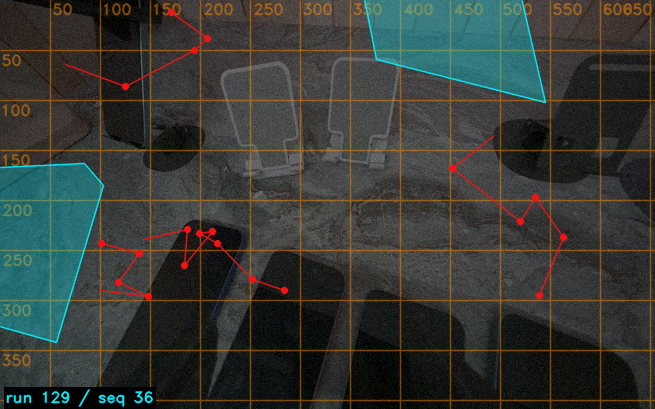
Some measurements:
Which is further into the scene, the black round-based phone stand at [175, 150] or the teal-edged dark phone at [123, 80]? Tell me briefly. The black round-based phone stand, by depth.
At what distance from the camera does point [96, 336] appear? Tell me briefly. Looks like 19.1 cm.
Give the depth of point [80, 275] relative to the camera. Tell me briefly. I'd say 21.9 cm.
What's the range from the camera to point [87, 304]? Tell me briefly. That's 20.5 cm.
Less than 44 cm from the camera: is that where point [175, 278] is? Yep
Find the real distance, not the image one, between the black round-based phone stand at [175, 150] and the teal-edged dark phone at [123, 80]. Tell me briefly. About 8.9 cm apart.
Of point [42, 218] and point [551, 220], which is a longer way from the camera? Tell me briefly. Point [42, 218] is deeper.
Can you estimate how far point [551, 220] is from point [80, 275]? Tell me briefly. About 45.5 cm apart.
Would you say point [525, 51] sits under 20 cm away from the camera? Nope
